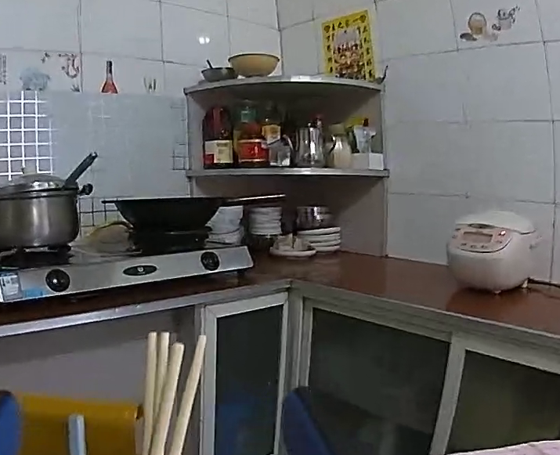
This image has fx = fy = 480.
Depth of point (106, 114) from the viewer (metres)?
1.56 meters
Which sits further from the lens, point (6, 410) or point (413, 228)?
Point (413, 228)
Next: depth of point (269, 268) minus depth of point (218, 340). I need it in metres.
0.33 meters
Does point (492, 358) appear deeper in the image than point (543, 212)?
No
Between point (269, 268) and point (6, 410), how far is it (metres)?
1.45 meters
